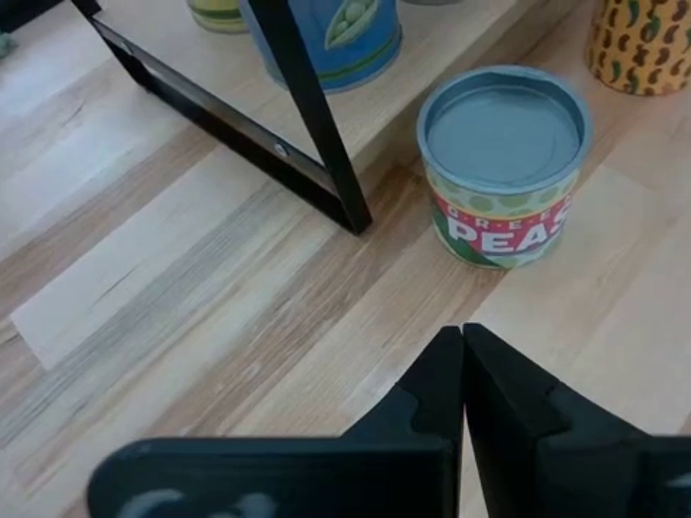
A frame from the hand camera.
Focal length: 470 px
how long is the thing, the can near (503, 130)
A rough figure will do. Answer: about 8 cm
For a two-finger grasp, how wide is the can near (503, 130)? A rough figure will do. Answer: about 6 cm
